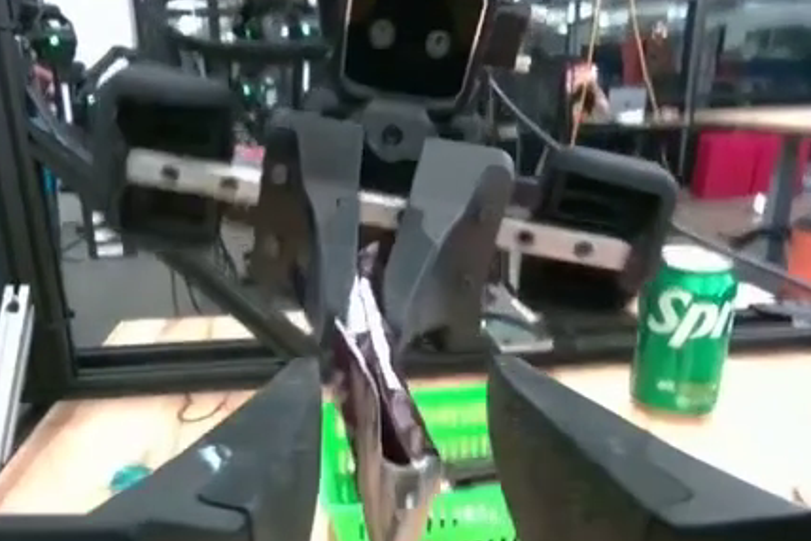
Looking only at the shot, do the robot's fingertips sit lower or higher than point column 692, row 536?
Higher.
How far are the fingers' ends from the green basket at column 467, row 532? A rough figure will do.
246 mm.
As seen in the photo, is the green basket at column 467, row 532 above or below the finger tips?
Below.
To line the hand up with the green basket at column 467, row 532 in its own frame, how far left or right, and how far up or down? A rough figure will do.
Right by 46 mm and down by 180 mm.
